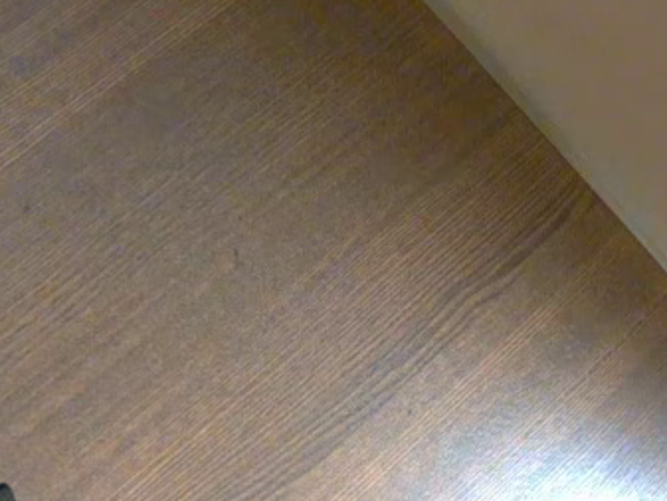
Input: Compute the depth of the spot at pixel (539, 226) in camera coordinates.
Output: 44.7 cm
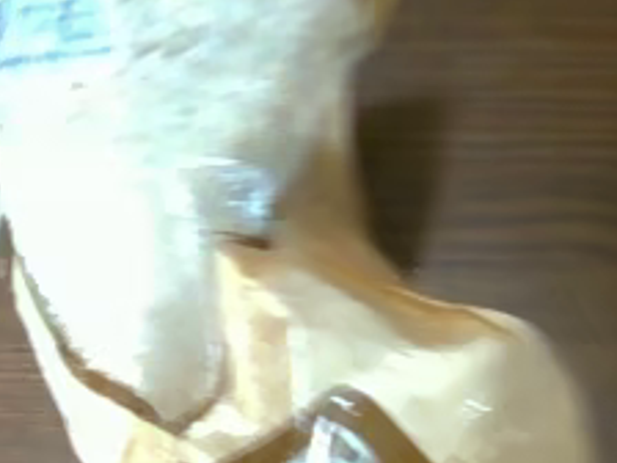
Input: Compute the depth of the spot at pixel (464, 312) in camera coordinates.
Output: 20.8 cm
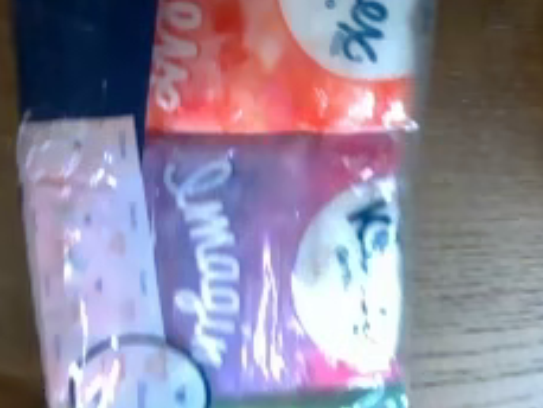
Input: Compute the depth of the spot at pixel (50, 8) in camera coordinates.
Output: 11.9 cm
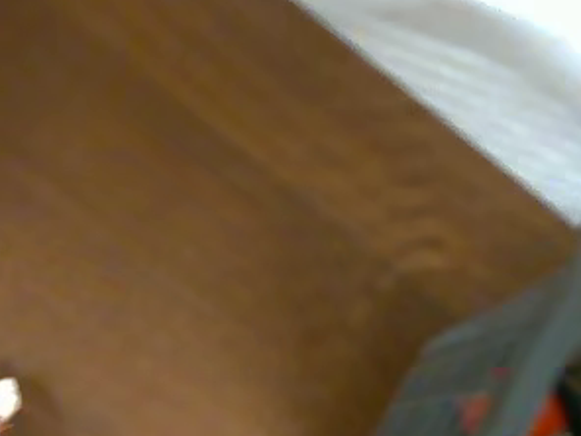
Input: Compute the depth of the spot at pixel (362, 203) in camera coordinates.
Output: 55.6 cm
